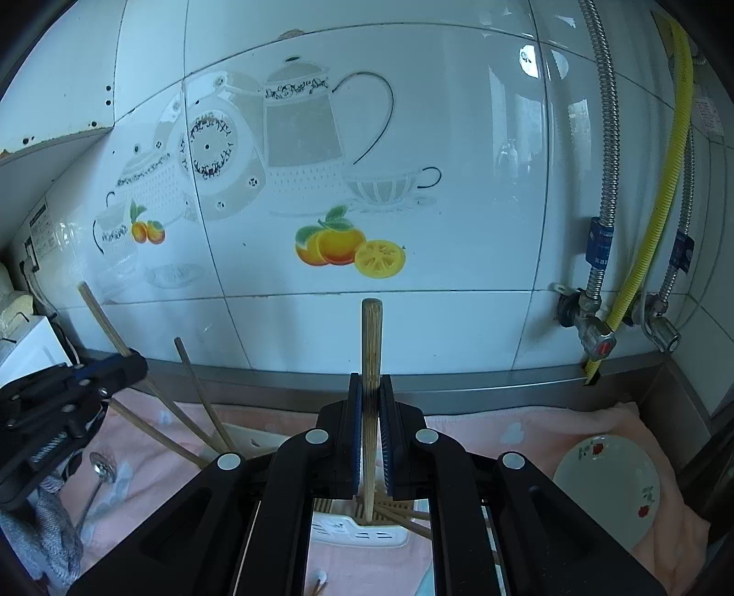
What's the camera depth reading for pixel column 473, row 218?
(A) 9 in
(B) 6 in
(A) 9 in

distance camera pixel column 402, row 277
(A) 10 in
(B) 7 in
(A) 10 in

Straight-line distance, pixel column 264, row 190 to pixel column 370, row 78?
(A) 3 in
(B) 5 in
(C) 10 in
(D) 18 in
(B) 5 in

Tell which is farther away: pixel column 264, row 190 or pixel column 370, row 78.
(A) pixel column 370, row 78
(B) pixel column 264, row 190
(B) pixel column 264, row 190

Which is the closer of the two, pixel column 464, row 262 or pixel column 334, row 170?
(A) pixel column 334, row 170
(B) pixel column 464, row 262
(A) pixel column 334, row 170

